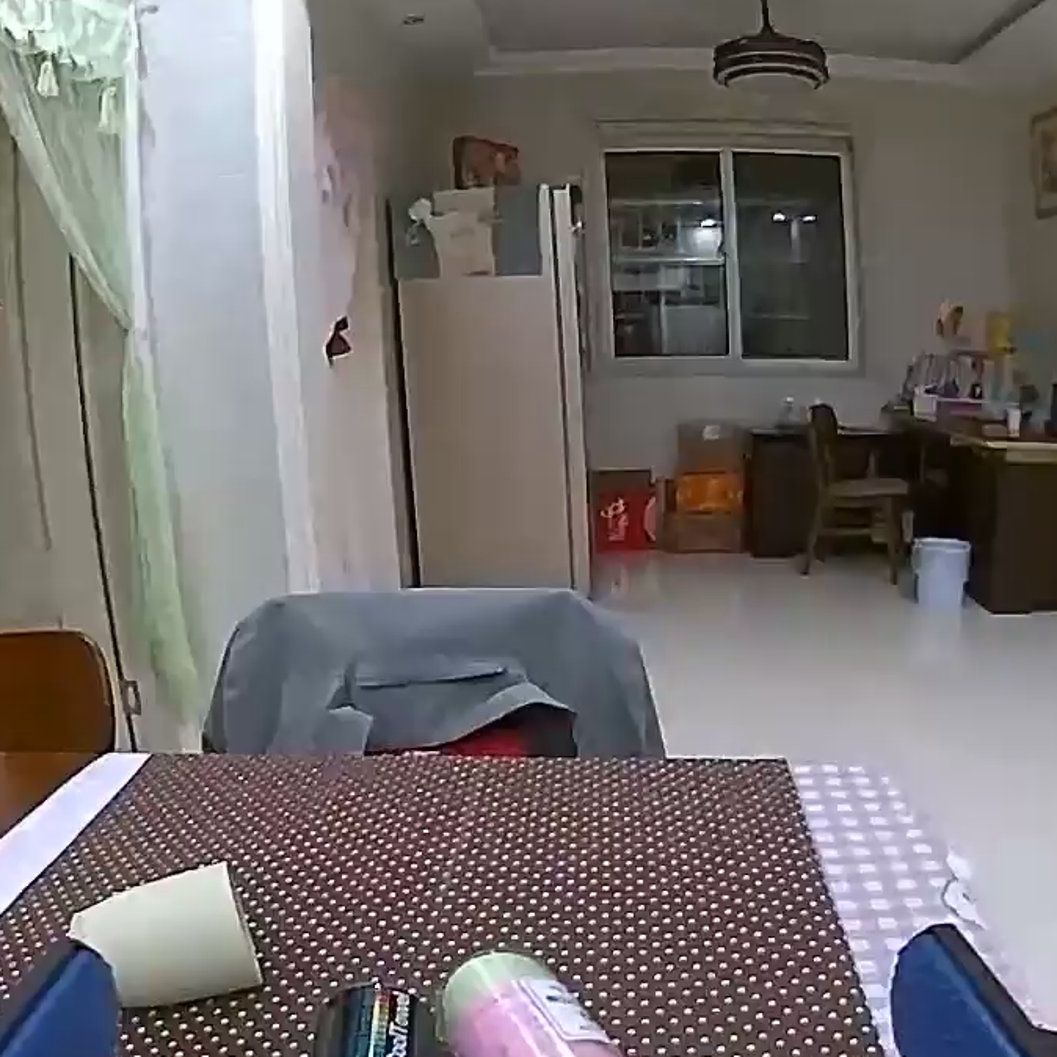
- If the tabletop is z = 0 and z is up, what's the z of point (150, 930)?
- 5.8 cm
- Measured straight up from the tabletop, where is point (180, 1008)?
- 0.0 cm
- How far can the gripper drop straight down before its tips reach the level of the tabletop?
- 28.3 cm
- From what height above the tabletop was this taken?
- 36.0 cm
